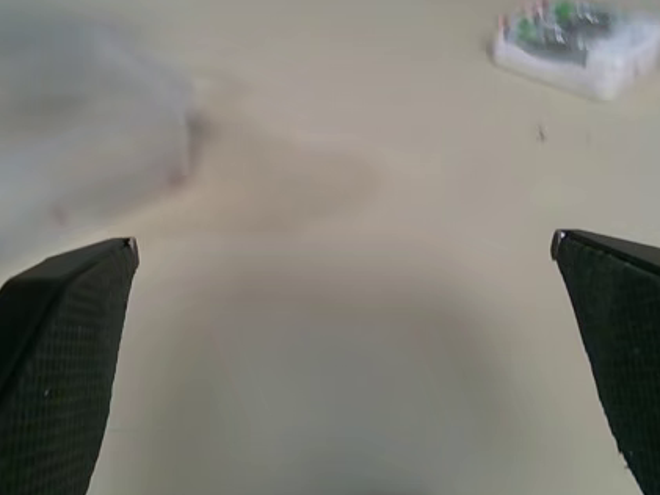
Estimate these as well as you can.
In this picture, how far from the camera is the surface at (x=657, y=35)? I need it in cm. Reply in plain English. The camera is separated from the surface at (x=657, y=35) by 34.3 centimetres.
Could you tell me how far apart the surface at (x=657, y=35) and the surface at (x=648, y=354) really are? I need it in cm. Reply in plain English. The estimated distance from the surface at (x=648, y=354) to the surface at (x=657, y=35) is 32.7 centimetres.
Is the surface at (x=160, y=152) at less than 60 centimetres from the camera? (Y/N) Y
